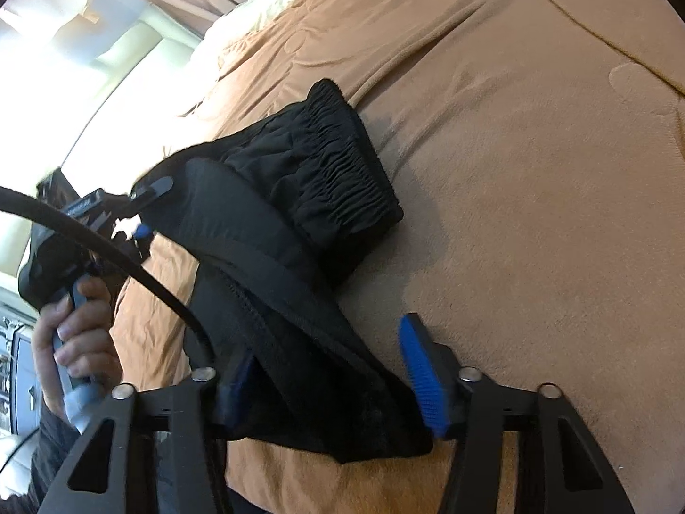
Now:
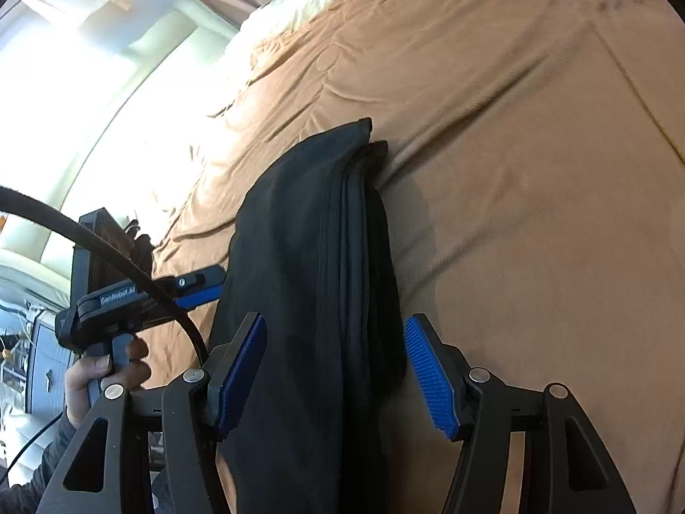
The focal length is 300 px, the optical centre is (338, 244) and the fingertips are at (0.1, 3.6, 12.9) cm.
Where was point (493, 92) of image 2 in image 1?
[441, 30]
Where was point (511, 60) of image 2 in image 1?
[456, 10]
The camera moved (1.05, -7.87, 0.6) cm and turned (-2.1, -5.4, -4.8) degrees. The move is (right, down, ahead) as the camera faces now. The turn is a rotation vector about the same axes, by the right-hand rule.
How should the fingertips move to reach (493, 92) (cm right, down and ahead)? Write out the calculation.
Same point in image 1: (441, 30)
Lens distortion: too large to triangulate
Estimated depth: about 20.3 cm
Right of the camera: about 13.1 cm
Down from the camera: about -12.7 cm
From the fingertips = (right, down, depth) - fingertips = (13.1, -12.7, 20.3) - (0.1, 3.6, 12.9) = (13.0, -16.3, 7.4) cm
If I closed now, would that point be between the fingertips? no
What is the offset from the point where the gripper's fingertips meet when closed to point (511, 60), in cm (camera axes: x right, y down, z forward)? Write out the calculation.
Same point in image 1: (456, 10)
Lens distortion: too large to triangulate
Estimated depth: about 19.8 cm
Right of the camera: about 15.7 cm
Down from the camera: about -16.7 cm
From the fingertips = (right, down, depth) - fingertips = (15.7, -16.7, 19.8) - (0.1, 3.6, 12.9) = (15.6, -20.3, 6.9) cm
If I closed now, would that point be between the fingertips? no
